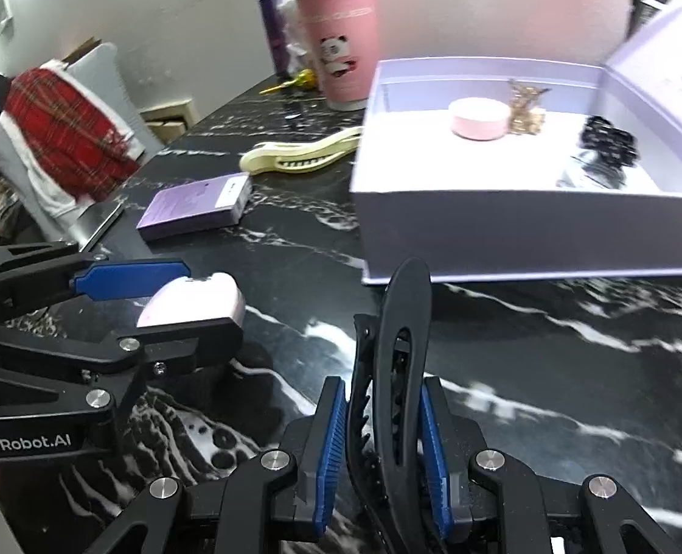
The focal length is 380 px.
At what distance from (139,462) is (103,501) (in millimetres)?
33

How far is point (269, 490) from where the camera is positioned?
0.228 feet

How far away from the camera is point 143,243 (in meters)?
0.275

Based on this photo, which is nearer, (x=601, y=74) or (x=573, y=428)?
(x=573, y=428)

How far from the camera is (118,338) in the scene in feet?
0.349

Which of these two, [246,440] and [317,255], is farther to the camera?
[317,255]

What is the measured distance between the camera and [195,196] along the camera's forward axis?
272mm

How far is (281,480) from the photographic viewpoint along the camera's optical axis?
0.238 feet

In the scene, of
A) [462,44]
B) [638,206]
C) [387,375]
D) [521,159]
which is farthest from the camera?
[462,44]

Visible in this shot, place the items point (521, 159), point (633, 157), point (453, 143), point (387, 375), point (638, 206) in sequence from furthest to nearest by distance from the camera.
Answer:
point (453, 143)
point (521, 159)
point (633, 157)
point (638, 206)
point (387, 375)

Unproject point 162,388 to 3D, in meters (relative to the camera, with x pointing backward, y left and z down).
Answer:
(-0.178, 0.097, 0.058)

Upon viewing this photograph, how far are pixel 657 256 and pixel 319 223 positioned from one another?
0.209 metres

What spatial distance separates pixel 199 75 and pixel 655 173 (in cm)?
96.7

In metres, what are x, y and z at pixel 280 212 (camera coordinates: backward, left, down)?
(-0.259, 0.043, -0.045)

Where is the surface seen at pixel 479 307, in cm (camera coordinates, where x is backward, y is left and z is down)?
(-17.4, -6.8, 1.5)

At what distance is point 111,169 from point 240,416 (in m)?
0.889

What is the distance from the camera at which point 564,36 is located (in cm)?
25.4

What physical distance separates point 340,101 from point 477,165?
179 millimetres

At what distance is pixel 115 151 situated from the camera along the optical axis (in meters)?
0.788

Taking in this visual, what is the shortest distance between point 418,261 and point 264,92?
0.434 m

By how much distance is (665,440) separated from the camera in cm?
10.3

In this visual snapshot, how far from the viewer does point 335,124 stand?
0.349 m

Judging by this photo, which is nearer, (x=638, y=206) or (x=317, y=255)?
(x=638, y=206)
